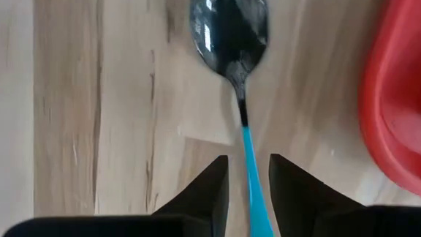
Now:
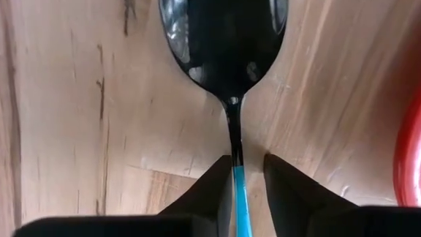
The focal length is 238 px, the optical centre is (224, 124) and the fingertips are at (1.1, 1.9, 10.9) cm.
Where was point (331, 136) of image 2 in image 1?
[316, 105]
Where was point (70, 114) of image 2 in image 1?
[132, 97]
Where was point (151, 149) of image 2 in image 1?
[185, 121]
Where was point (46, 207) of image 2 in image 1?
[113, 165]
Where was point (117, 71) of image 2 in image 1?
[163, 66]
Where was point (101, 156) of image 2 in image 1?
[151, 127]
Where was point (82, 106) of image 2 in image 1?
[140, 92]
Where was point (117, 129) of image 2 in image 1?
[162, 108]
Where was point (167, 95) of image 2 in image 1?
[196, 82]
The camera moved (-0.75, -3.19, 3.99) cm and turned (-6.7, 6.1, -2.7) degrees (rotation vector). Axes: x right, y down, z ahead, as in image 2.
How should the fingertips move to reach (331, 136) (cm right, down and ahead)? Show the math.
Same point in image 1: (316, 105)
Lens distortion: small
Corrected for the turn = (316, 105) rotated by (6.7, -6.1, 2.7) degrees = (290, 81)
Disparity in y = 81 - 136 = -55 px
Pixels from centre = 81 - 124 = -43 px
Depth = (focal length * move down - pixels from centre * move ahead) / disparity = (238 * (-3.19) - (-43) * 3.99) / (-55) = (-759.22 - (-171.57)) / (-55) = -587.65 / (-55) = 10.7 cm
Right of the camera = (x - centre x) * depth / focal length = (331 - 224) * 10.7 / 238 = 4.8 cm
Down from the camera = (y - centre y) * depth / focal length = (136 - 124) * 10.7 / 238 = 0.5 cm
Offset = (right, down, depth) - fingertips = (4.8, 0.5, 10.7) - (1.1, 1.9, 10.9) = (3.7, -1.4, -0.2) cm
Between the fingers? maybe
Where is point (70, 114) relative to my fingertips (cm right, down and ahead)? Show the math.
Same point in image 1: (132, 97)
Lens distortion: small
Corrected for the turn = (132, 97) rotated by (6.7, -6.1, 2.7) degrees = (101, 61)
Disparity in y = 61 - 114 = -53 px
Pixels from centre = 61 - 124 = -63 px
Depth = (focal length * move down - pixels from centre * move ahead) / disparity = (238 * (-3.19) - (-63) * 3.99) / (-53) = (-759.22 - (-251.37)) / (-53) = -507.85 / (-53) = 9.6 cm
Right of the camera = (x - centre x) * depth / focal length = (70 - 224) * 9.6 / 238 = -6.2 cm
Down from the camera = (y - centre y) * depth / focal length = (114 - 124) * 9.6 / 238 = -0.4 cm
Offset = (right, down, depth) - fingertips = (-6.2, -0.4, 9.6) - (1.1, 1.9, 10.9) = (-7.3, -2.3, -1.3) cm
Between the fingers? no
